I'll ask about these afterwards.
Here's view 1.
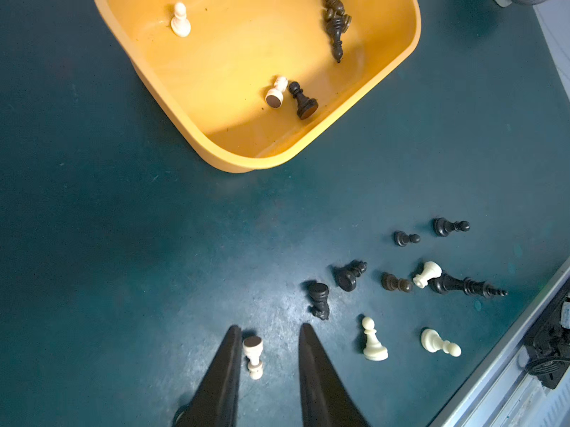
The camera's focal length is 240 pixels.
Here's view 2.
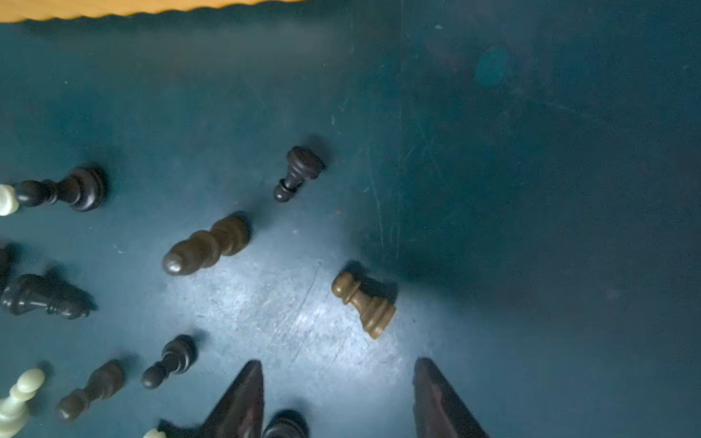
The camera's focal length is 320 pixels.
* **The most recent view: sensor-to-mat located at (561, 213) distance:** 5.4 in
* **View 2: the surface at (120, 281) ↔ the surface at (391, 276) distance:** 5.6 in
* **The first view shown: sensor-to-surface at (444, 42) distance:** 13.2 in
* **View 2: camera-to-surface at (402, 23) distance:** 5.3 in
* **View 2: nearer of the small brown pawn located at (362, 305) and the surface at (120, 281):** the small brown pawn located at (362, 305)
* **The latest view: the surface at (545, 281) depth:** 5.6 in
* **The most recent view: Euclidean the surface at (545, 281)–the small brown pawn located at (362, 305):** 3.0 in
